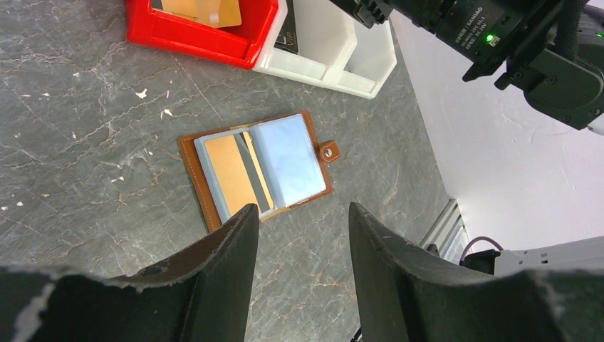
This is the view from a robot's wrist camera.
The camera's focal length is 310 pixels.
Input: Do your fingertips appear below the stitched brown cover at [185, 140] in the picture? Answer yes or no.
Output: Yes
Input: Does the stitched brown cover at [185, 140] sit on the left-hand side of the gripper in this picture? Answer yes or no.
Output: Yes
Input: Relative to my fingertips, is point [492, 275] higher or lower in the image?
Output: Lower
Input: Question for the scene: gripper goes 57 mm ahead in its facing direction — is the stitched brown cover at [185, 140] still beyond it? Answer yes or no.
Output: Yes
